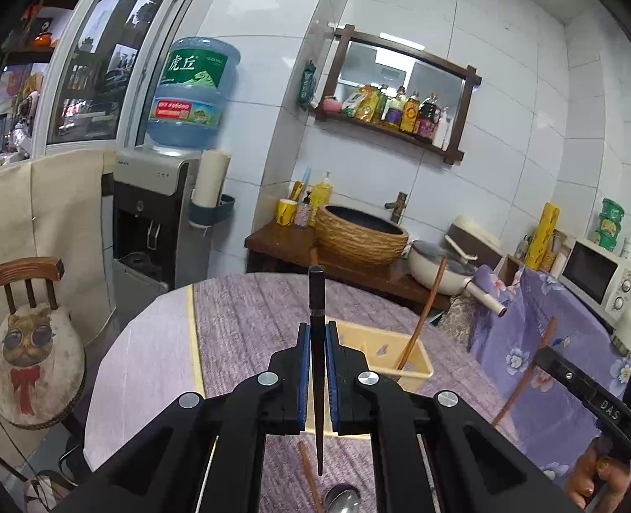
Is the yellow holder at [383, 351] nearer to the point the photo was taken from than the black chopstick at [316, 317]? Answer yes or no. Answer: no
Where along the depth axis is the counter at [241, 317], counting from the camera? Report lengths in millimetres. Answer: around 479 mm
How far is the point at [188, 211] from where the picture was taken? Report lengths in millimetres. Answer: around 720 mm
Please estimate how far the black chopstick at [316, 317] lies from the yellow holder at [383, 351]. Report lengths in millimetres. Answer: around 231 mm
